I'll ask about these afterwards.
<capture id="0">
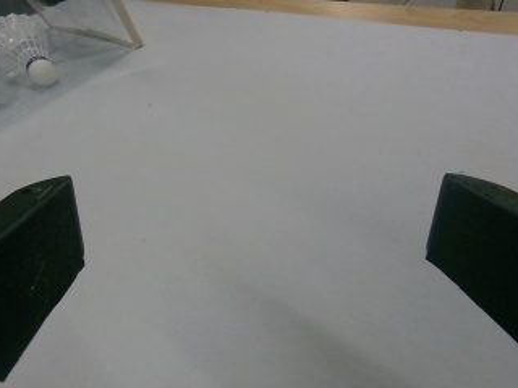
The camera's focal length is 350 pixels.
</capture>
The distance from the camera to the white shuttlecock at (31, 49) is 13.5in.
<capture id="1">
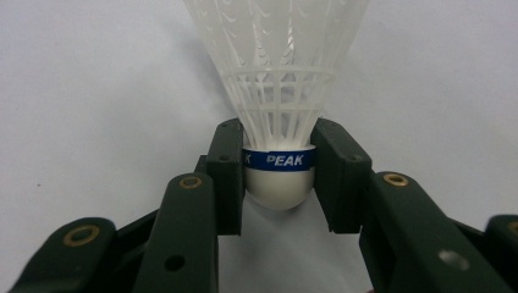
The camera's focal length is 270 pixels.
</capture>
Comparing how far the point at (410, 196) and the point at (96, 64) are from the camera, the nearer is the point at (410, 196).
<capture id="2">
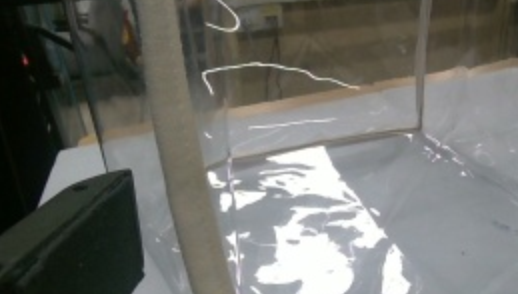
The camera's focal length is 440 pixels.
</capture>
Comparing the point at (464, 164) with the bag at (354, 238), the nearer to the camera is the bag at (354, 238).
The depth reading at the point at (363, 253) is 9.2in.
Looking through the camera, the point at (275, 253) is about 9.6in away.
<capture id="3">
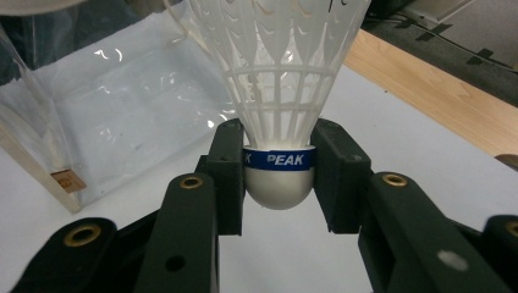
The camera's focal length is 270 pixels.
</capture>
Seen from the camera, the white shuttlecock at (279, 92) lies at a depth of 3.4in.
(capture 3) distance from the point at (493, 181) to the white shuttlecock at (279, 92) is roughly 10.6in
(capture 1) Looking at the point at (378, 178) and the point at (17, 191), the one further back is the point at (17, 191).
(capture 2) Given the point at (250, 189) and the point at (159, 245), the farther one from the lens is the point at (250, 189).
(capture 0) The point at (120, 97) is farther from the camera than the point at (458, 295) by 6.3in.
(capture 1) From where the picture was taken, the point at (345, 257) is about 4.2in away.
